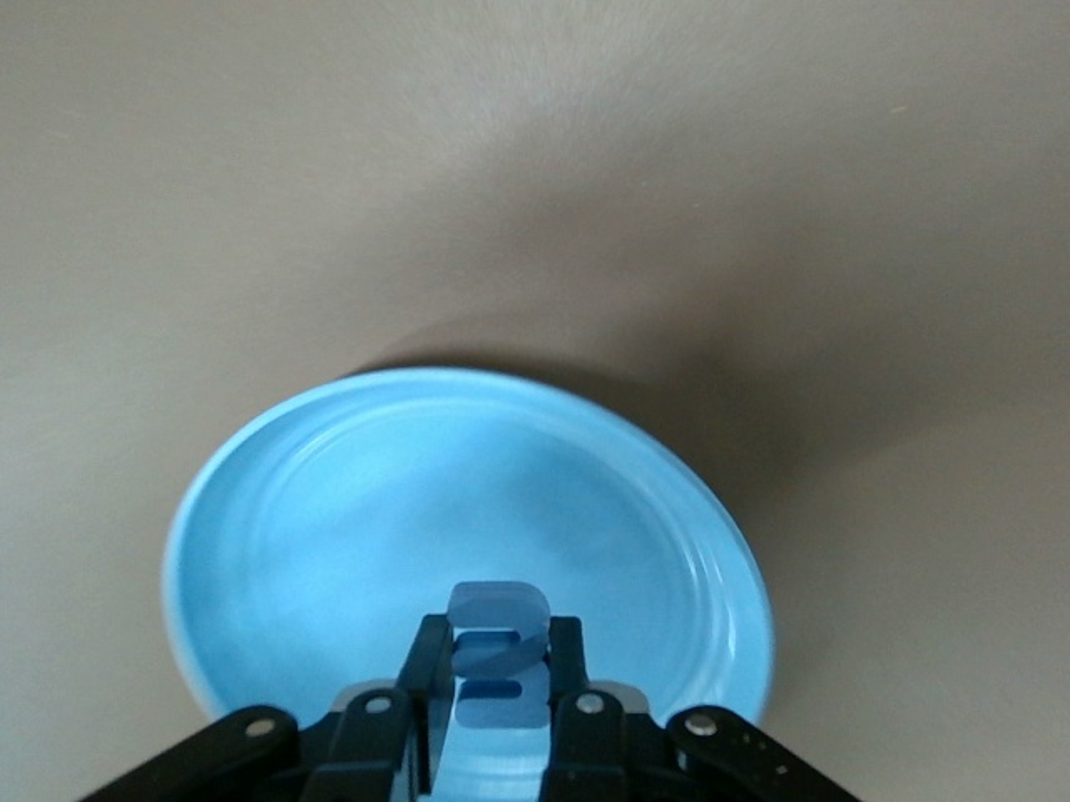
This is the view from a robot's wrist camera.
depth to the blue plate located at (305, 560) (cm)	22.4
